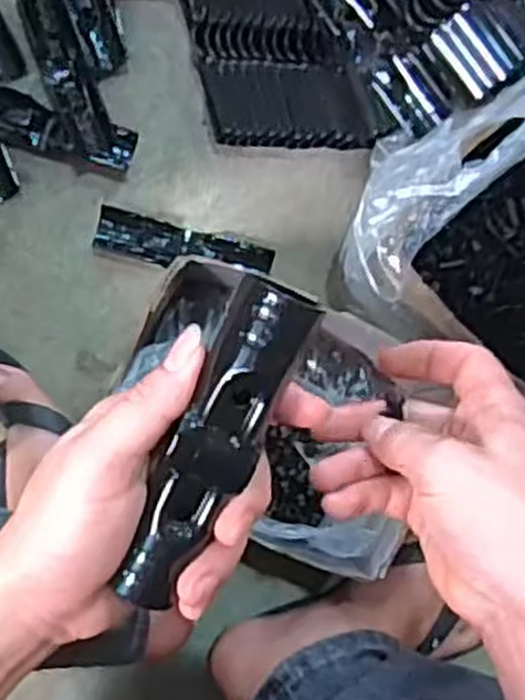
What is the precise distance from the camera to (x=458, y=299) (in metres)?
0.607

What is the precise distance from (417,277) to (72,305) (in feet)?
0.811

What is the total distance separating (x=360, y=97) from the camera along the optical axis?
0.611 meters

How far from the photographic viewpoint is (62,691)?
24.34 inches

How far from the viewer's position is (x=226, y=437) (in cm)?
31.4

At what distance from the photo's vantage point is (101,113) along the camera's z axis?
631 mm

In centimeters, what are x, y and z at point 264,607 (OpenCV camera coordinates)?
(0.1, 19.1, 63.3)

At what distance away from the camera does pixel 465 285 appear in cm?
61.0

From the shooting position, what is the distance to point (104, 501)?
0.993 feet

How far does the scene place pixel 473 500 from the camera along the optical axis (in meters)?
0.352

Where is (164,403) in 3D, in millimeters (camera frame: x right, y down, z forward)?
(-36, 20, 311)

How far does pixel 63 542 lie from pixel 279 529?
0.293 meters

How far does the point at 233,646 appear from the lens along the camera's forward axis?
1.887 ft

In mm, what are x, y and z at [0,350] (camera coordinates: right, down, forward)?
(-188, 1, 617)
